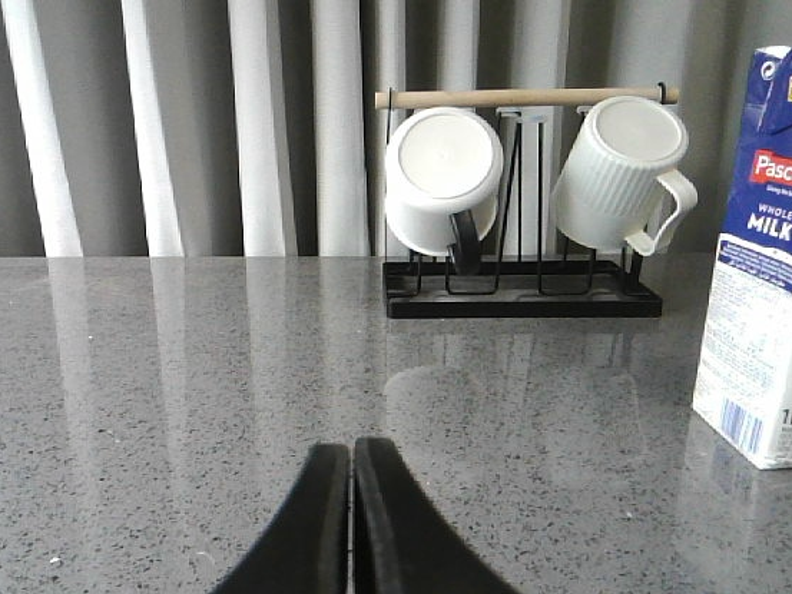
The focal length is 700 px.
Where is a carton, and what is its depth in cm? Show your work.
Position in the image: (759, 368)
Edge pixels: (757, 52), (757, 465)
Size in the image = 465 - 52 = 413 px
True size: about 20.8 cm
Depth = focal length * true size / size in the image = 700 * 20.8 / 413 = 35.3 cm
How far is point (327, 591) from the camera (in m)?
0.072
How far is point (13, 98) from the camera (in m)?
0.777
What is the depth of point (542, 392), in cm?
44.3
